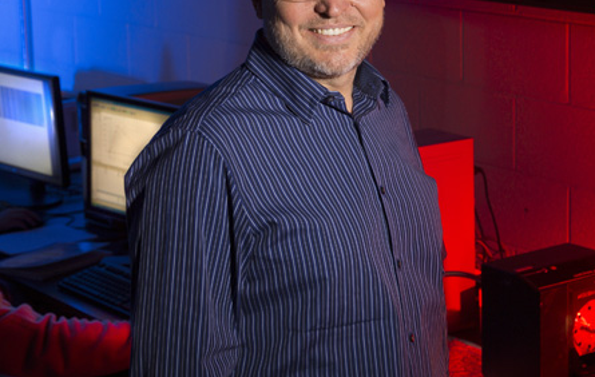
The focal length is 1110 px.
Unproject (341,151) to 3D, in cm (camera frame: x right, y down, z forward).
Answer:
(6, -5, 146)

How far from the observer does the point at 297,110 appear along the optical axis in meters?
1.44

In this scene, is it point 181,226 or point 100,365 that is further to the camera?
point 100,365

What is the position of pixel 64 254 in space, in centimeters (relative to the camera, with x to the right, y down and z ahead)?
(-62, 18, 297)

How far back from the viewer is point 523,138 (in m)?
2.59

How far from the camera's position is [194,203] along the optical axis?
131 cm

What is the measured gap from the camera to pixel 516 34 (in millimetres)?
2543

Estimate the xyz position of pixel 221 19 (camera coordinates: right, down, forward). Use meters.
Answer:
(-0.24, -0.54, 3.52)

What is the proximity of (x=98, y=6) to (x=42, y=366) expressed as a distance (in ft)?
6.75

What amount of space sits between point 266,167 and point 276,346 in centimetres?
22

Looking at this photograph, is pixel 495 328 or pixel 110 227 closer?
pixel 495 328

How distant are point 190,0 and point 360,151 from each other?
7.43ft

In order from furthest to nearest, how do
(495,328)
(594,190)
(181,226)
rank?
1. (594,190)
2. (495,328)
3. (181,226)

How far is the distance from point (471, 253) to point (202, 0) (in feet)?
4.83

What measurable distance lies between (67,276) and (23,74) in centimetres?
94

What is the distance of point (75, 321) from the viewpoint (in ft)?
7.79

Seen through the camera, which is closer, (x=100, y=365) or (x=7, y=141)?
(x=100, y=365)

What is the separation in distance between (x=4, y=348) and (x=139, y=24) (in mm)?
1868

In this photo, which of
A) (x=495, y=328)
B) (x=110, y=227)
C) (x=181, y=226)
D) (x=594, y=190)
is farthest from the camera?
(x=110, y=227)

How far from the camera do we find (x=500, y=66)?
8.52 ft

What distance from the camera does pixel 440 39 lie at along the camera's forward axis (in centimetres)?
275

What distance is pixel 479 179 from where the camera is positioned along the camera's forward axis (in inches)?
108

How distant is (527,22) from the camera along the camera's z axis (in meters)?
2.50
